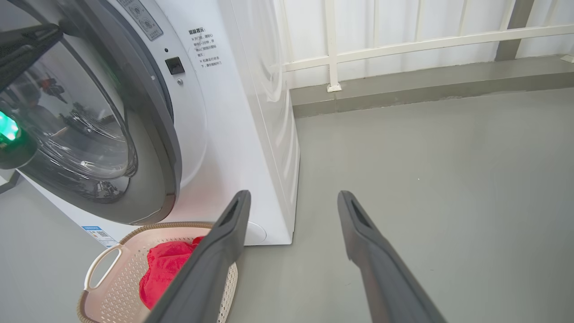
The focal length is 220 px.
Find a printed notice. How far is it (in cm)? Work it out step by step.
Position in the image: (206, 52)
Opposite edges: (191, 51), (217, 44)
Size in pixels = sqrt((217 - 191)^2 + (51 - 44)^2) = 27 px
Physical size ≈ 3.5 cm
Distance from the camera = focal length * physical size / size in pixels = 220 * 3.5 / 27 = 28.5 cm
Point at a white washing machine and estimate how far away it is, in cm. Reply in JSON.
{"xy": [196, 150], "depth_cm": 41.1}
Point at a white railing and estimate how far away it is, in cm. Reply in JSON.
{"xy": [507, 34], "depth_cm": 94.3}
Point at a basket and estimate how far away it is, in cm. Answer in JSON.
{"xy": [110, 304], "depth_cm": 46.6}
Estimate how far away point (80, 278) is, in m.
0.628
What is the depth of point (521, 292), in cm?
38.8
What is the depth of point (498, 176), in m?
0.610
